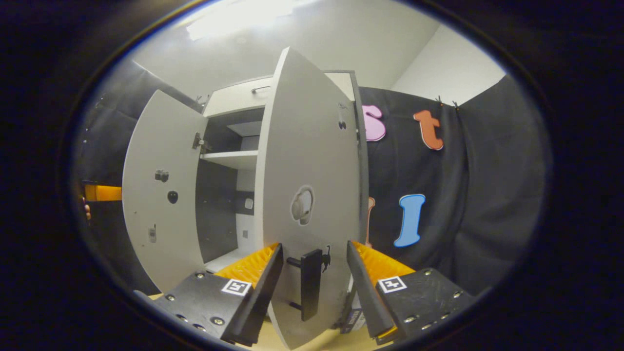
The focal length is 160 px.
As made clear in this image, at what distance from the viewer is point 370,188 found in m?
0.659

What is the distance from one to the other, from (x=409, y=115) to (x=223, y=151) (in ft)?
3.038

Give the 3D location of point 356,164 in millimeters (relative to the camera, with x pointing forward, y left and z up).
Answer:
(324, -96, 35)

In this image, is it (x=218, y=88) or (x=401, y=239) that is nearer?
(x=218, y=88)

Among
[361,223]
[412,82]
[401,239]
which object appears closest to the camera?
[361,223]

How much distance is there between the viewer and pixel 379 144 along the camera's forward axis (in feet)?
2.197

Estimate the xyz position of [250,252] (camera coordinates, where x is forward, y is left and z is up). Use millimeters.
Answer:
(617, 287, -390)

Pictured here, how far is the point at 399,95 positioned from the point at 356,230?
887 millimetres

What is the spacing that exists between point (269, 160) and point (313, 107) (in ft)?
0.416

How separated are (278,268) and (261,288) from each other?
4.9cm

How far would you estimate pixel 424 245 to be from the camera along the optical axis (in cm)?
59.8

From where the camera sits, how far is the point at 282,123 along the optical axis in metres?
0.158

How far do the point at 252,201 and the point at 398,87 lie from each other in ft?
7.582

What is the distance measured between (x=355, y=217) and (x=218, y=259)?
0.557 m

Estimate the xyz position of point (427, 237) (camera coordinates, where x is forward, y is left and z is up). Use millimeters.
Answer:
(599, -599, -344)

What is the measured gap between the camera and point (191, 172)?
369 millimetres

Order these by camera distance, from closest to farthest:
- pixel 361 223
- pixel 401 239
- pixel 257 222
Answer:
pixel 257 222 → pixel 361 223 → pixel 401 239

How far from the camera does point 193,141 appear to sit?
1.194ft

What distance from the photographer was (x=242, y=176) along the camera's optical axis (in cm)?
66.7

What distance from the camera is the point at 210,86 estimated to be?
103.2cm

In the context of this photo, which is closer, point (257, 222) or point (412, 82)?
point (257, 222)

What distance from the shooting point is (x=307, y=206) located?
0.187 metres

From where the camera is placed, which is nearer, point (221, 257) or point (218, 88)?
point (218, 88)
